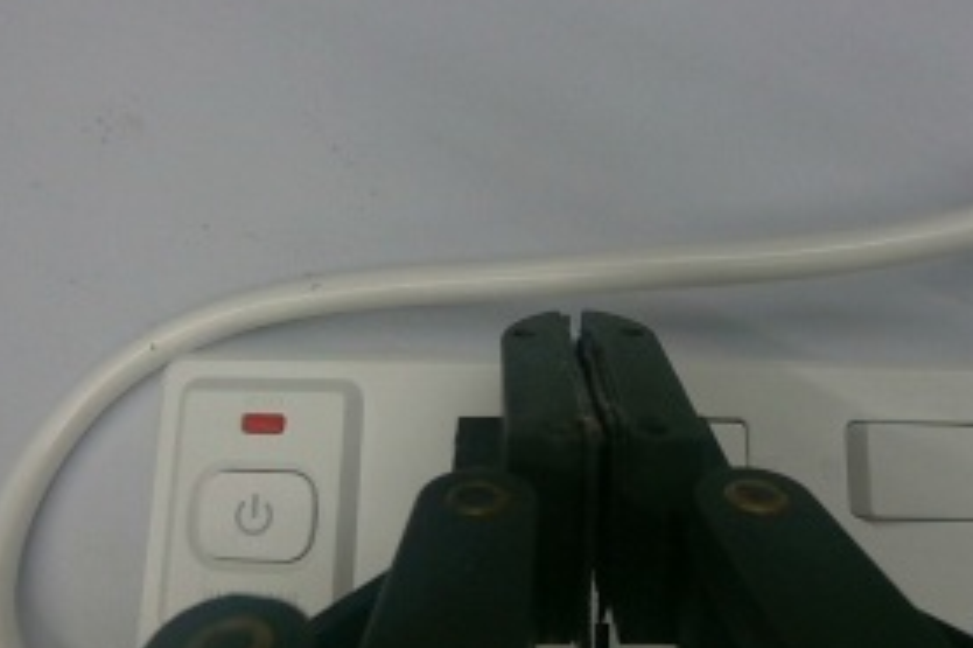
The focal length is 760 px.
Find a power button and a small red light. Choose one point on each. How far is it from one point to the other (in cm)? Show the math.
Power button: at (257, 502), depth ≈ 10.9 cm
Small red light: at (257, 422), depth ≈ 11.2 cm
Difference in the image plane ≈ 1.1 cm
Depth difference = 11.2 − 10.9 = 0.3 cm
Distance = √(difference in the image plane² + depth difference²) = √(1.1² + 0.3²) = 1.1 cm
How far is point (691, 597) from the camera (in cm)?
7.0
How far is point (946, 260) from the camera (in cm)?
13.3
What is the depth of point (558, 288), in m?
0.12
